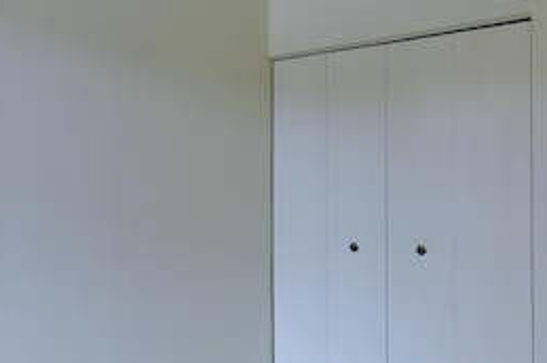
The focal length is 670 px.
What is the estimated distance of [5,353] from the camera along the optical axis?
260 cm

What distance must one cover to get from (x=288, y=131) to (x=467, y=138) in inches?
43.4

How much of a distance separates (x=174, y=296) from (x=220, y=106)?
108 cm

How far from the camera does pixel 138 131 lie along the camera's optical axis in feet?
10.5

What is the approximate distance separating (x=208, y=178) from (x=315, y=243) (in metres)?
0.78

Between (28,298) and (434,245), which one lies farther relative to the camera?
(434,245)

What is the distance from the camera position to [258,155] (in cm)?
397

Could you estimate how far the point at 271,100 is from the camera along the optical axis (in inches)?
161

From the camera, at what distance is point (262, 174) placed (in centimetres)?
400

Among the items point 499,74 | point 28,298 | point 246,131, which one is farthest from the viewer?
point 246,131

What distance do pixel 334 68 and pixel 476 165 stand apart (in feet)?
3.34

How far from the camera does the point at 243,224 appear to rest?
3.85m

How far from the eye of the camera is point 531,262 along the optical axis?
3.16 meters

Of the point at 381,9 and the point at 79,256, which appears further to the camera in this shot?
the point at 381,9

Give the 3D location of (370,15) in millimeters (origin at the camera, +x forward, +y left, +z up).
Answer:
(3684, -528, 907)

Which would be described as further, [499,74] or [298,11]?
[298,11]

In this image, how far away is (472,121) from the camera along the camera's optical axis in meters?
3.36

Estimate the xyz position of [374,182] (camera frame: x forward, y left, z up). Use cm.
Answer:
(369, -56, -1)

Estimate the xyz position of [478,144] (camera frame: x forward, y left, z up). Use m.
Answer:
(3.34, -1.01, 0.18)

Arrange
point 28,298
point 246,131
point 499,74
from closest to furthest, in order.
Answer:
1. point 28,298
2. point 499,74
3. point 246,131

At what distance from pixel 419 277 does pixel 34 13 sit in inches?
89.0

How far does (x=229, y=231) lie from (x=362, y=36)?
1.31m

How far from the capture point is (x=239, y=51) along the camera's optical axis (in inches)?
152
